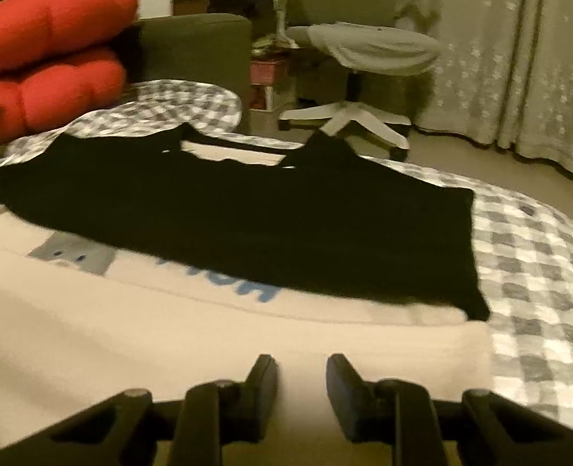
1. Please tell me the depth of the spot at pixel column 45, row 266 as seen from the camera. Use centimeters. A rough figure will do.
23 cm
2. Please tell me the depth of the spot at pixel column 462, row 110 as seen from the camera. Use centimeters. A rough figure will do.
167 cm
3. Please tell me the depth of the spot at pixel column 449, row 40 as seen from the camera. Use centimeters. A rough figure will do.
154 cm
